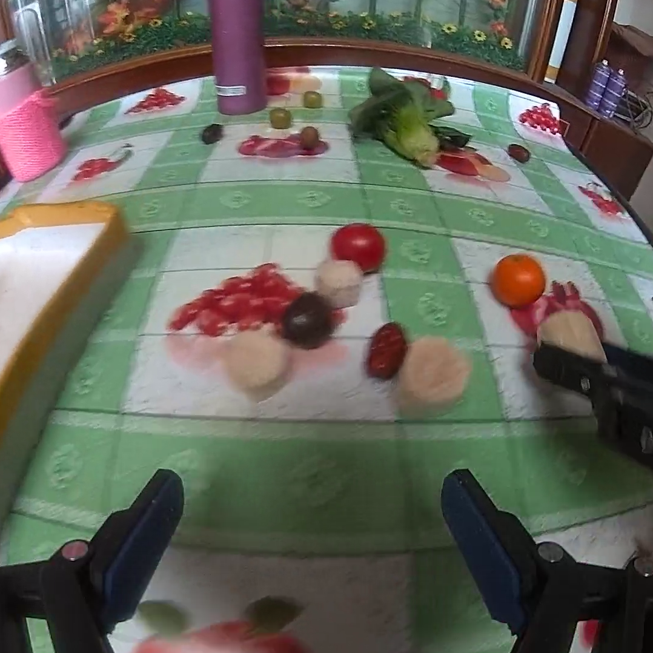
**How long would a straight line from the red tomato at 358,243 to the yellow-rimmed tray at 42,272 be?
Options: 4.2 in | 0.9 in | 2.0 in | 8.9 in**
8.9 in

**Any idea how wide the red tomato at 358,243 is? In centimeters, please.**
3.1 cm.

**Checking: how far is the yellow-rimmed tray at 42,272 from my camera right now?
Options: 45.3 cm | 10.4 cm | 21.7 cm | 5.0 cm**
21.7 cm

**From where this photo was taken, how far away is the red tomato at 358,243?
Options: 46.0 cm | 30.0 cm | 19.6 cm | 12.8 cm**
19.6 cm

